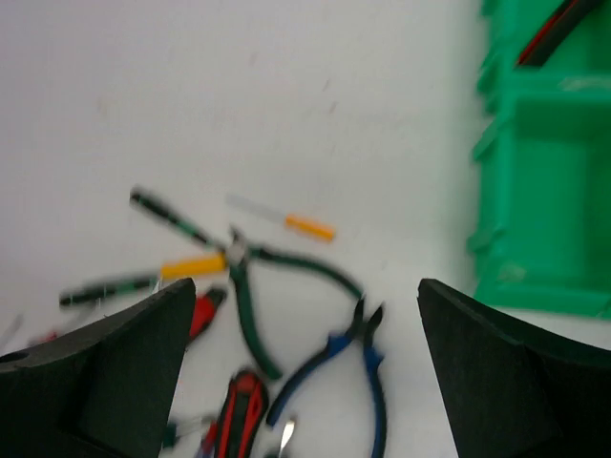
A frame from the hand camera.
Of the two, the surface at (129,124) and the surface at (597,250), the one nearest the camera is the surface at (597,250).
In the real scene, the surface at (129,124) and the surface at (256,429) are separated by 0.348 metres, point to point.
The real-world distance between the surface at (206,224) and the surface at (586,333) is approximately 0.375 metres.
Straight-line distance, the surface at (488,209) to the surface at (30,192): 0.478 metres.
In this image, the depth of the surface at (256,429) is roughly 0.341 metres.
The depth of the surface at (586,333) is 0.336 metres.
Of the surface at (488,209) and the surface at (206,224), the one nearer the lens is the surface at (488,209).
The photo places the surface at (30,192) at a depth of 0.418 metres.
